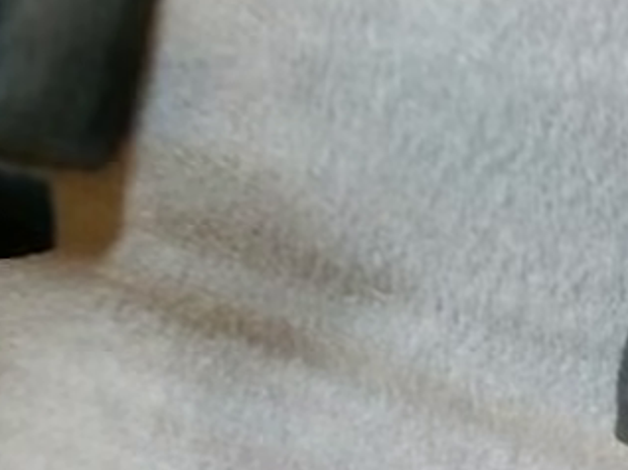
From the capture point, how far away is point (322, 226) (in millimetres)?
452

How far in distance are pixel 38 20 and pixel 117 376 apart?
0.501 feet

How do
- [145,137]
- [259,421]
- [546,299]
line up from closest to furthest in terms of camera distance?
[546,299]
[259,421]
[145,137]

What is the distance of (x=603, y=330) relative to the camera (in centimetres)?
36.6

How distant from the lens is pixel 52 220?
1.200 ft

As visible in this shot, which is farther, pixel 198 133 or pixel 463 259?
pixel 198 133

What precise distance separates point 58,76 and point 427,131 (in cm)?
16.9

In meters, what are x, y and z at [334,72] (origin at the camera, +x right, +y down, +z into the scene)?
(0.008, -0.062, 0.466)

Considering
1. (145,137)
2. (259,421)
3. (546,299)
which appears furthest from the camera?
(145,137)

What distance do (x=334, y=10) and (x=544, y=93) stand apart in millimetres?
106

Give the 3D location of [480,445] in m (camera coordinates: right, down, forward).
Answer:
(0.054, 0.068, 0.384)

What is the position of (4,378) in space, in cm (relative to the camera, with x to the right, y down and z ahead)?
(-13.9, 6.5, 55.3)

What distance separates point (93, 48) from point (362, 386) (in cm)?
19.4

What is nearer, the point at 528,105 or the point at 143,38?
the point at 528,105

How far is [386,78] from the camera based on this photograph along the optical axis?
0.449m

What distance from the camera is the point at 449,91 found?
428mm

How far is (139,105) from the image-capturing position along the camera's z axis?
1.753ft

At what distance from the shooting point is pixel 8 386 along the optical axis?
1.803 ft

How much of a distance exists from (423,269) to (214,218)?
109 mm

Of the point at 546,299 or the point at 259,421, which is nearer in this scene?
the point at 546,299

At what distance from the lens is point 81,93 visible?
512mm

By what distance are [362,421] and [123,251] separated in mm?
153

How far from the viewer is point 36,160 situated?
0.540 metres
